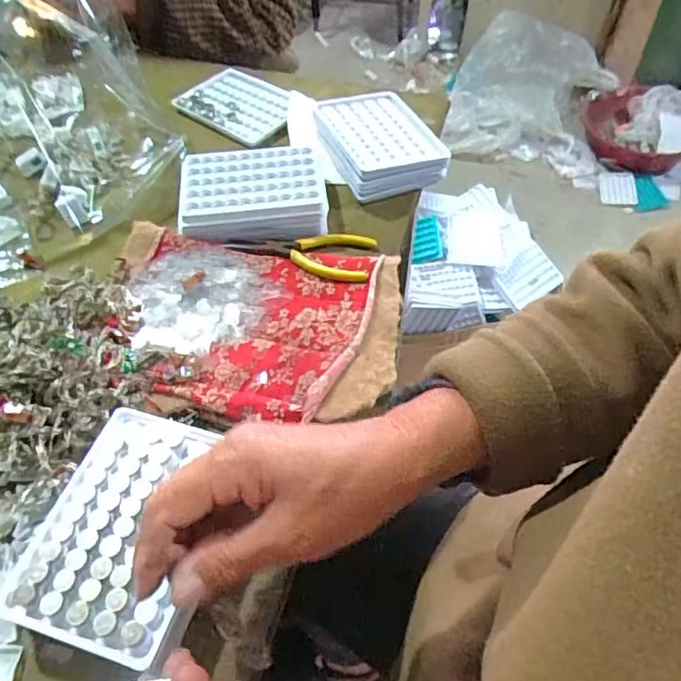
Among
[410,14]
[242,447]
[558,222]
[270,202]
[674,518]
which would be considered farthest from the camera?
[410,14]

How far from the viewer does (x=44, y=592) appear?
0.298 m

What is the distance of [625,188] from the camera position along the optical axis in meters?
1.676

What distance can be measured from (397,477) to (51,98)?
0.591 meters

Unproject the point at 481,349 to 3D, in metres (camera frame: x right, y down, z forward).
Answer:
(0.072, 0.004, 0.289)

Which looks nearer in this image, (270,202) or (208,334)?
(208,334)

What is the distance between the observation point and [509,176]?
1.721 metres

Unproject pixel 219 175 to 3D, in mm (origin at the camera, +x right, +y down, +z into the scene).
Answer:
(-108, -148, 503)

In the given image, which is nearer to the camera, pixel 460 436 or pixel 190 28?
pixel 460 436

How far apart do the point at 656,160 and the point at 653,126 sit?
4.74 inches

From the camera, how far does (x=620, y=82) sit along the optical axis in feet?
5.943

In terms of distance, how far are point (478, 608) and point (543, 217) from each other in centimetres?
141.4

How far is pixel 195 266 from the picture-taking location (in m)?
0.449

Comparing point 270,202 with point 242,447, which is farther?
point 270,202

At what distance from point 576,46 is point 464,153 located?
49.2cm

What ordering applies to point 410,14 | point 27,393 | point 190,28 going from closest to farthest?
point 27,393
point 190,28
point 410,14

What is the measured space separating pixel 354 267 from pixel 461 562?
242 millimetres

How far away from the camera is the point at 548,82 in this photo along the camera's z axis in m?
1.786

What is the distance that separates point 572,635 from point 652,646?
23mm

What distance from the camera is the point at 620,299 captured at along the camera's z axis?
0.972 feet

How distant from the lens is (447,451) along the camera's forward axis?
266 millimetres

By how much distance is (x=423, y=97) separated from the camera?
2202 mm

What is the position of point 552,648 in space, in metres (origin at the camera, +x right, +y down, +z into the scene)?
(0.070, 0.102, 0.186)
